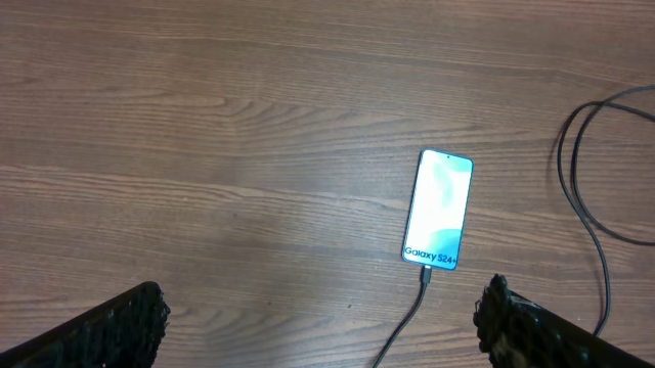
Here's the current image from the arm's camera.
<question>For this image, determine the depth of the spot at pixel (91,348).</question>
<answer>6.8 cm</answer>
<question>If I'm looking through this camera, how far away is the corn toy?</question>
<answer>not visible</answer>
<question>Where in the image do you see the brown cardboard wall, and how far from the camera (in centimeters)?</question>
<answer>not in the image</answer>
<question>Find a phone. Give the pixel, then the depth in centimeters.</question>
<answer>(438,210), 45.3 cm</answer>
